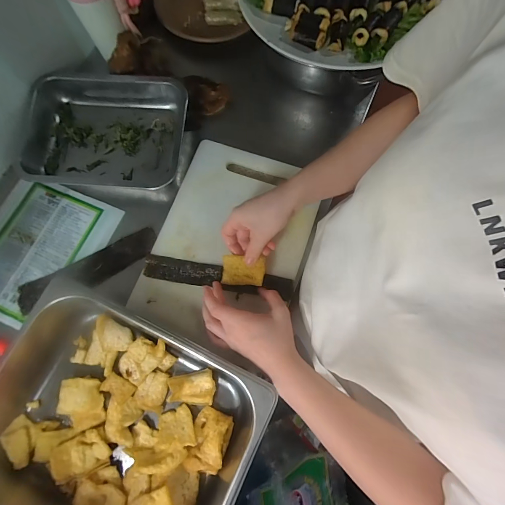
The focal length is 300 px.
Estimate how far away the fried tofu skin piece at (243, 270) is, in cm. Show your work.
Opposite edges: (222, 270), (265, 270)
Actual size ~ 6.0 cm
Apparent size = 265 - 222 = 43 px
Distance from the camera = focal length * actual size / apparent size = 300 * 6.0 / 43 = 41.9 cm
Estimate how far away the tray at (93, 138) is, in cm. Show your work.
Opposite edges: (28, 130), (184, 130)
Actual size ~ 25.5 cm
Apparent size = 184 - 28 = 156 px
Distance from the camera = focal length * actual size / apparent size = 300 * 25.5 / 156 = 49.0 cm
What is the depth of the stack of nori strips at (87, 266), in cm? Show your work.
Opposite edges: (17, 304), (156, 239)
Actual size ~ 22.9 cm
Apparent size = sqrt((156 - 17)**2 + (304 - 239)**2) = 153 px
Distance from the camera = focal length * actual size / apparent size = 300 * 22.9 / 153 = 44.9 cm
